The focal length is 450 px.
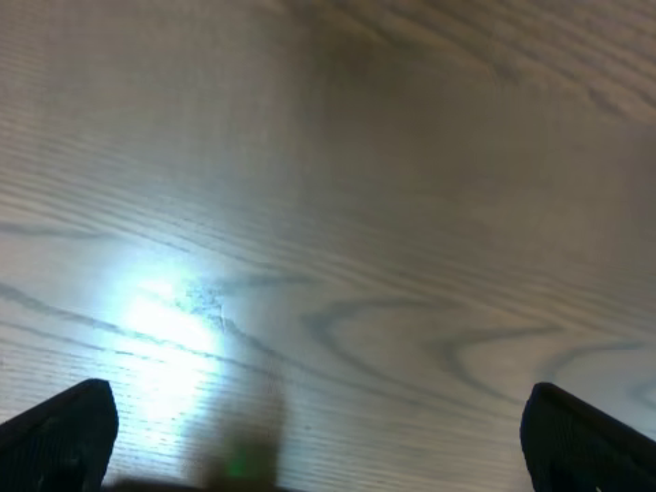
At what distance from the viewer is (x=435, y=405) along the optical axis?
1.250 ft

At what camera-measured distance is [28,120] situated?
0.292 meters

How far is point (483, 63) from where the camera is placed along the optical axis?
33.3 centimetres

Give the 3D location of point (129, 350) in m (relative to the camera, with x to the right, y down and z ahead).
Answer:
(-0.152, 0.080, 0.333)

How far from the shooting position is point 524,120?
0.346m

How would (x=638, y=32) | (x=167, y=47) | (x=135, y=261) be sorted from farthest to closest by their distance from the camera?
(x=638, y=32)
(x=135, y=261)
(x=167, y=47)

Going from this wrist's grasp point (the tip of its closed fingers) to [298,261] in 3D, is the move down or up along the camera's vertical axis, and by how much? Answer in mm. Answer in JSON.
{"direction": "up", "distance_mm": 22}

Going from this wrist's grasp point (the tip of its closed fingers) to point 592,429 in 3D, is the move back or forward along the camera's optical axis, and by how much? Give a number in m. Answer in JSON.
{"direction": "back", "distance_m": 0.022}

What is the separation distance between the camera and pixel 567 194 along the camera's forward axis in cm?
36.3

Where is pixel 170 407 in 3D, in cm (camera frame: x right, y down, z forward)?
(-12.5, 12.9, 34.7)

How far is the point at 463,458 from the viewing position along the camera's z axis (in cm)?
39.6

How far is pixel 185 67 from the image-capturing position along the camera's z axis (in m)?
0.301

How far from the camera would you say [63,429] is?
0.075m

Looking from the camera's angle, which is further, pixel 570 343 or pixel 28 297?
pixel 570 343

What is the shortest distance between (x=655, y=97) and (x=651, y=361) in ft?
0.755

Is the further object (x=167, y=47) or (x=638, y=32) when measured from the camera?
(x=638, y=32)

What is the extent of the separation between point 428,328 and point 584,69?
9.27 inches

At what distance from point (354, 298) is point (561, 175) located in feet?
0.632

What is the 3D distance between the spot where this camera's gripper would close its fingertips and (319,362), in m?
0.270

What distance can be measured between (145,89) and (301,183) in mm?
125

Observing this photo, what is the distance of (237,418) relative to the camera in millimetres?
356

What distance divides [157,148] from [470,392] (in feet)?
1.051

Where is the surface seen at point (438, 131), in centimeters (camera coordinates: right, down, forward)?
(8.3, -8.6, 33.7)

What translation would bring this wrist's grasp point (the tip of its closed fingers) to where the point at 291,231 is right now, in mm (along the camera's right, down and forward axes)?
(-24, -45, 240)

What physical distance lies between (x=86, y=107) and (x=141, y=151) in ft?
0.148

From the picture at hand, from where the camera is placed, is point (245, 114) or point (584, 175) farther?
point (584, 175)

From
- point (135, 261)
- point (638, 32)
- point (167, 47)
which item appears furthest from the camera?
point (638, 32)
